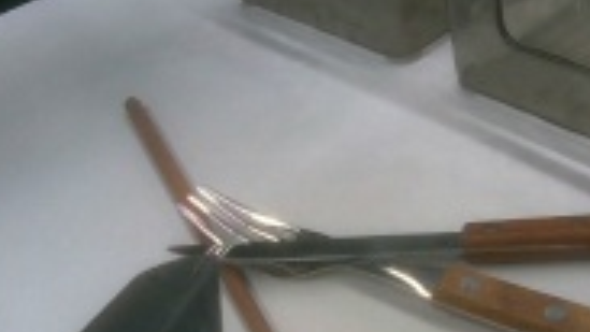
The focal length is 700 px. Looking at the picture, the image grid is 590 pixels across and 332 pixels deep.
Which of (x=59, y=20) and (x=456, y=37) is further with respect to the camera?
(x=59, y=20)

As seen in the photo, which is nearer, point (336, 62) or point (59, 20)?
point (336, 62)

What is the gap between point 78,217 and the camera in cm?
30.9

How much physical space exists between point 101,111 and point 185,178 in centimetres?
9.3

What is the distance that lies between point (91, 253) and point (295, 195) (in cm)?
8.4

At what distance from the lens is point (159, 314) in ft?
0.264

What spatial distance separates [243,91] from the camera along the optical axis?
0.358 meters

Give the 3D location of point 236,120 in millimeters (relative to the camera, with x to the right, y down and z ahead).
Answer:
(-26, -20, 338)

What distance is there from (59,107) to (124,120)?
0.048 metres

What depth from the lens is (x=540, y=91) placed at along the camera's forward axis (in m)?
0.265

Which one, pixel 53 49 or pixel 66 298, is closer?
pixel 66 298

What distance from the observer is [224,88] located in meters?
0.365

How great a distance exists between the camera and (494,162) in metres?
0.264

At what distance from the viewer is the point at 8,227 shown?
31.8 cm

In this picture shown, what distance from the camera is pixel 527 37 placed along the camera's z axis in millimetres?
270

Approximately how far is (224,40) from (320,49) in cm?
6.5

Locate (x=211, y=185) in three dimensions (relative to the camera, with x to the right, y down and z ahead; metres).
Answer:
(-0.034, 0.009, 0.302)
